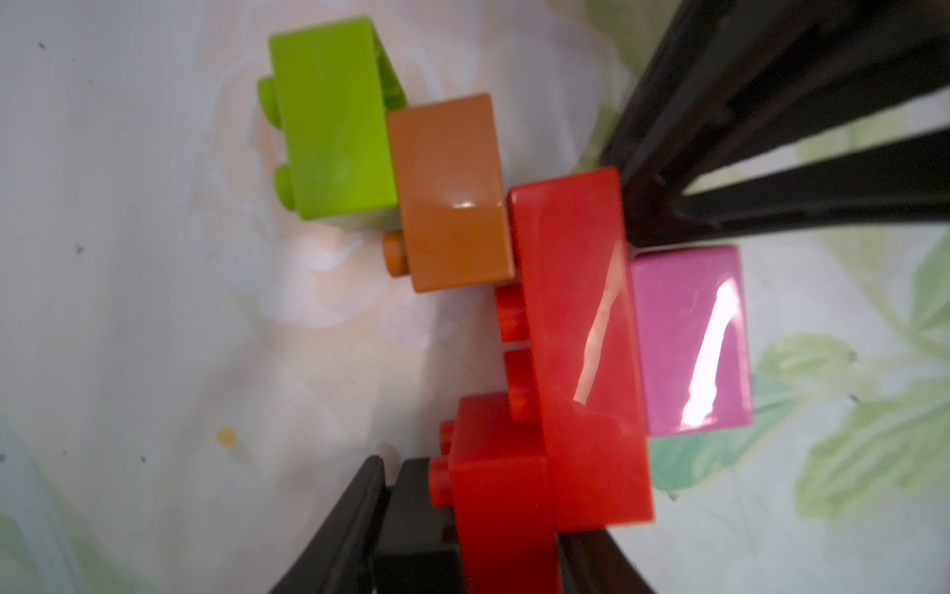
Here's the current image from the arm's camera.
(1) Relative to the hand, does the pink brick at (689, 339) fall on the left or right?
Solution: right
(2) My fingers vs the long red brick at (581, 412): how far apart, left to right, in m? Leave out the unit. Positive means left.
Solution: -0.023
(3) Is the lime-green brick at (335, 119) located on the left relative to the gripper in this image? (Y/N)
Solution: Y.
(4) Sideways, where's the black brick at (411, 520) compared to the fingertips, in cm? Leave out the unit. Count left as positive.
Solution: +1.3
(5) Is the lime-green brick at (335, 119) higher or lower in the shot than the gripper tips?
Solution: Higher.
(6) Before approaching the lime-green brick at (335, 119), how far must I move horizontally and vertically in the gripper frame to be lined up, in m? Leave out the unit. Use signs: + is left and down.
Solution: +0.026, -0.086
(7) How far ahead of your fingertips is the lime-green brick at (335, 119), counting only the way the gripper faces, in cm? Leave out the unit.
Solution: 1.3
